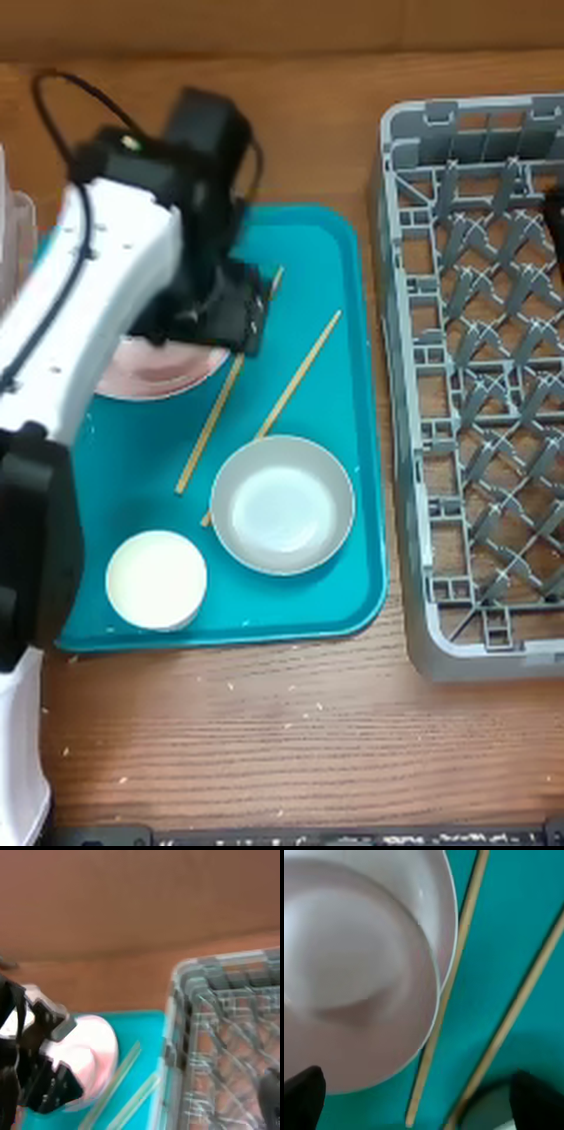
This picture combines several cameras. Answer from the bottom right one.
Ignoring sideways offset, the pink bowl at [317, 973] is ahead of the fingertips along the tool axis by 8.3 cm.
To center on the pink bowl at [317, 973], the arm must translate left.
